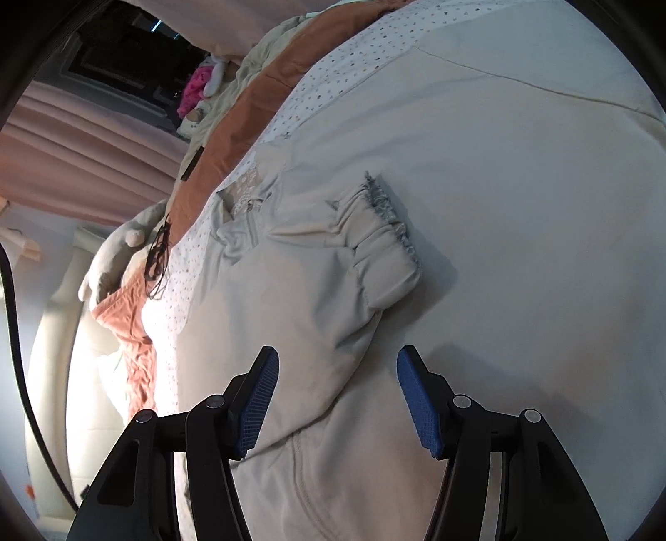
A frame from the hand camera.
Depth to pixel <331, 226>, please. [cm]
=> That's 18.5cm.
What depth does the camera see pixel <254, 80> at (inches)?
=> Its depth is about 16.6in.
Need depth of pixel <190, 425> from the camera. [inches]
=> The camera is 2.6in from pixel <190, 425>.
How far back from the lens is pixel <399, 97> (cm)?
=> It's roughly 20.4cm from the lens.
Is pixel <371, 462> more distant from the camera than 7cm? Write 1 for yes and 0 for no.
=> 1
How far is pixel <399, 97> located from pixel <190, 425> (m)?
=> They're about 0.298m apart.
